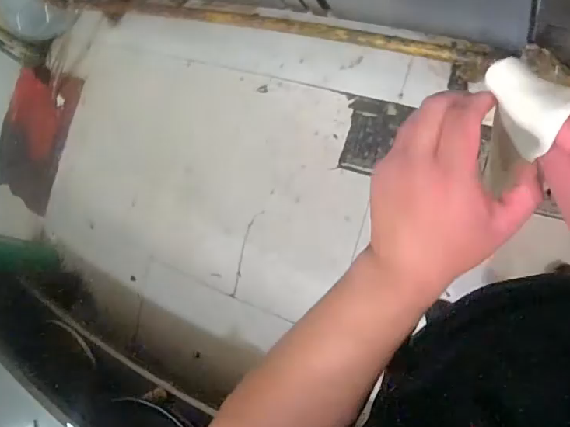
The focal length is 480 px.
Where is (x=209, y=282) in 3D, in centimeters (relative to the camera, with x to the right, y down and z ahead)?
(-28.3, 24.8, 172.6)

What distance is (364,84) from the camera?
5.059ft

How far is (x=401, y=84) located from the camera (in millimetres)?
1474

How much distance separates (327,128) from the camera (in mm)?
1570

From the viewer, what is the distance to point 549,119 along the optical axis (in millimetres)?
249

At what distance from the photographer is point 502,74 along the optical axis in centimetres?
27.2

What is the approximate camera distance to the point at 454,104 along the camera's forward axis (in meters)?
0.278

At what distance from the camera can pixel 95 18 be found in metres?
2.130

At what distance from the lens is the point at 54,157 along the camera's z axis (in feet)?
7.178

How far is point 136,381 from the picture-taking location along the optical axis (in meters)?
1.370

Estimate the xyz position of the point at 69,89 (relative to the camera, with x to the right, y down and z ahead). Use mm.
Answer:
(-1109, -548, 2146)
